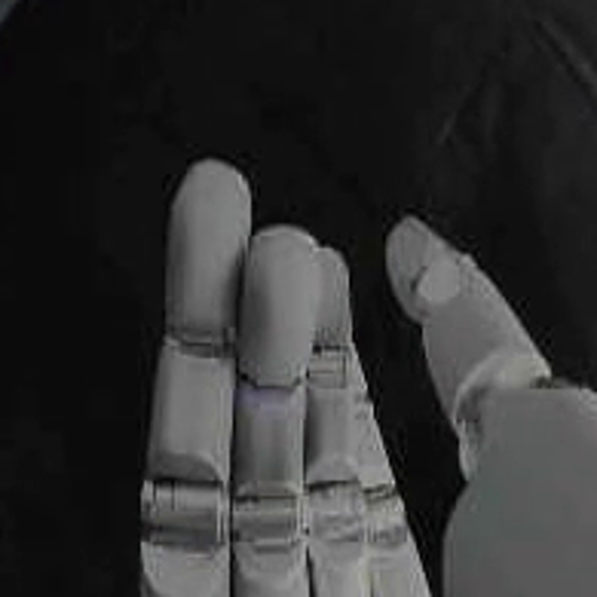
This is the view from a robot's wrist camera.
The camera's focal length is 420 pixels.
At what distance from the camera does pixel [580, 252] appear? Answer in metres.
0.743 m from the camera.

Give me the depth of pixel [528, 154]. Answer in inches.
The depth is 28.5 in.

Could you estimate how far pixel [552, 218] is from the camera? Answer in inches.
Looks like 28.7 in.

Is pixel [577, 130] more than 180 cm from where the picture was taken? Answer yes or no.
no

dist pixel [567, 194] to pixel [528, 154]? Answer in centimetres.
Straight line: 12.8 cm.

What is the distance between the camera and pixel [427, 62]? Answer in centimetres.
Close to 66.8 cm.

